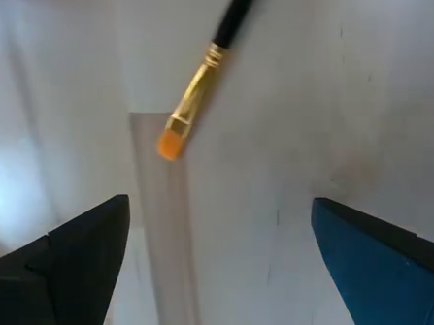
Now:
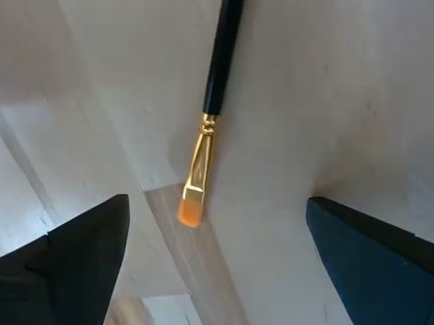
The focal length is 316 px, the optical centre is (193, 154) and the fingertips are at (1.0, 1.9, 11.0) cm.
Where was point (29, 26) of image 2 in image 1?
out of view
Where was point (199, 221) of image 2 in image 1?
[176, 156]
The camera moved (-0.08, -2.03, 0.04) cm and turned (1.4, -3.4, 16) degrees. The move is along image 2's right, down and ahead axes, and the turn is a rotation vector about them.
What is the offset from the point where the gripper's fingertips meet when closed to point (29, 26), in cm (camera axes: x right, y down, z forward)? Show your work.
In image 1: out of view, so can't triangulate
Depth ≈ 9.9 cm
Right of the camera = (x − centre x) × depth / focal length = (29 − 193) × 9.9 / 316 = -5.1 cm
Down from the camera = (y − centre y) × depth / focal length = (26 − 154) × 9.9 / 316 = -4.0 cm
Offset = (right, down, depth) − fingertips = (-5.1, -4.0, 9.9) − (1.0, 1.9, 11.0) = (-6.1, -5.9, -1.1) cm
Would the fingertips close on that exact spot? no
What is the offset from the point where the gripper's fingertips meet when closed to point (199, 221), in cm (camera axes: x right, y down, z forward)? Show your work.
In image 1: (176, 156)
Lens distortion: small
Without the rotation = (176, 156) rotated by (-1.4, 3.4, -16) degrees = (197, 166)
Disparity in y = 166 − 221 = -55 px
Pixels from centre = 166 − 154 = 12 px
Depth = (focal length × move down − pixels from centre × move ahead) / disparity = (316 × (-2.03) − 12 × 0.04) / (-55) = (-641.48 − 0.48) / (-55) = -641.96 / (-55) = 11.7 cm
Right of the camera = (x − centre x) × depth / focal length = (199 − 193) × 11.7 / 316 = 0.2 cm
Down from the camera = (y − centre y) × depth / focal length = (221 − 154) × 11.7 / 316 = 2.5 cm
Offset = (right, down, depth) − fingertips = (0.2, 2.5, 11.7) − (1.0, 1.9, 11.0) = (-0.8, 0.6, 0.7) cm
Would the fingertips close on that exact spot? yes
